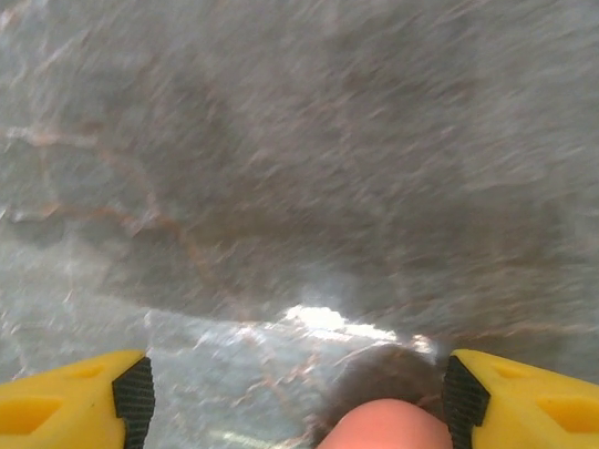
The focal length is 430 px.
the depth at the spot at pixel column 228, row 435?
[A] 5.8 cm [B] 1.3 cm [C] 2.8 cm [D] 11.9 cm
[D] 11.9 cm
From where this photo was taken, how far away is the spot at pixel column 198, row 281?
[A] 7.0 cm [B] 3.2 cm [C] 10.5 cm [D] 4.7 cm
[C] 10.5 cm
The spot at pixel column 518, row 345 is how far from the camera?
[A] 9.4 cm [B] 52.4 cm [C] 29.5 cm [D] 16.6 cm
[A] 9.4 cm
What's the 3D distance the spot at pixel column 518, row 345 to the spot at pixel column 231, row 91?
[A] 17.5 cm [B] 80.6 cm [C] 37.5 cm [D] 8.1 cm
[D] 8.1 cm
What's the length of the vector from the spot at pixel column 238, row 262 to the spot at pixel column 16, row 205?
[A] 1.3 cm [B] 12.9 cm [C] 6.0 cm [D] 2.8 cm
[C] 6.0 cm
Quick one: depth of the spot at pixel column 16, row 205?
[A] 23.5 cm [B] 34.6 cm [C] 16.0 cm [D] 10.9 cm
[D] 10.9 cm
